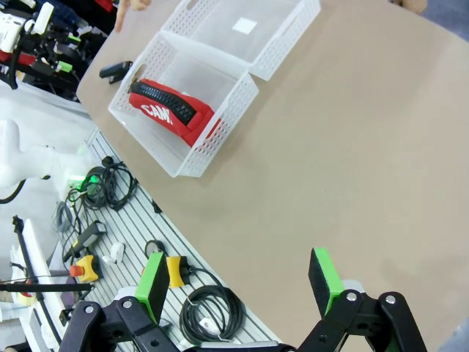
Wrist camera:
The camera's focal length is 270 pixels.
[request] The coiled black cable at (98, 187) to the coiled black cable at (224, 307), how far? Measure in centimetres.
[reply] Roughly 57.4 cm
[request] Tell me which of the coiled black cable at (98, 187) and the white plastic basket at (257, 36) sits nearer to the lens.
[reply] The white plastic basket
